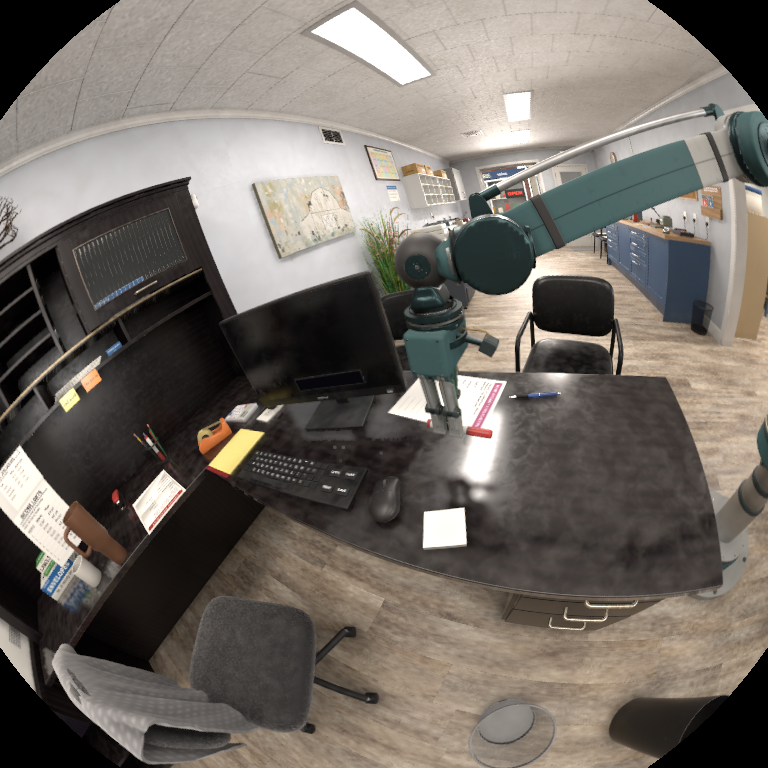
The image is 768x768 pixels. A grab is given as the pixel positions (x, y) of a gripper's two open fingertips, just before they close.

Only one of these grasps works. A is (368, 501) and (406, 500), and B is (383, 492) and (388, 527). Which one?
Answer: A

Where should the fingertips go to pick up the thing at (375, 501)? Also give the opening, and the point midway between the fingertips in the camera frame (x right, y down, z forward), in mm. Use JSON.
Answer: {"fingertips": [[364, 513], [407, 511]], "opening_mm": 87, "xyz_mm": [3, 253, 511]}

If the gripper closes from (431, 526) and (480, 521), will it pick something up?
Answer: No

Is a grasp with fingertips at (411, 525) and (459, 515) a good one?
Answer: No

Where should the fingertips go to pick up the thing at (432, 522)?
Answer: [[420, 530], [469, 525]]

